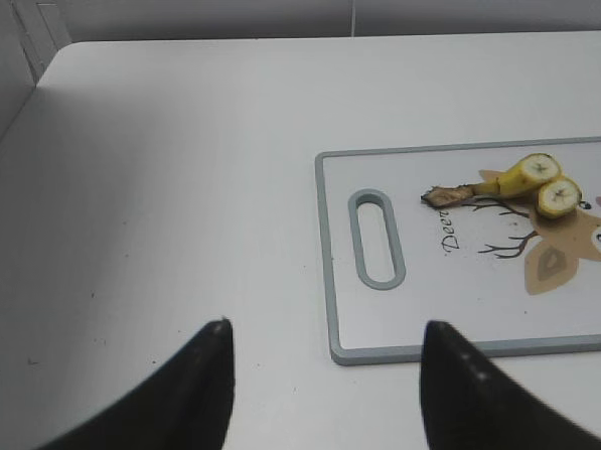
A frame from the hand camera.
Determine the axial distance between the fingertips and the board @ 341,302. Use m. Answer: 0.244 m
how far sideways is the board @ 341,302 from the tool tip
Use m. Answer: right 0.015 m
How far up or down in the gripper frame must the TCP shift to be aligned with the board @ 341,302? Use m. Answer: down 0.121 m
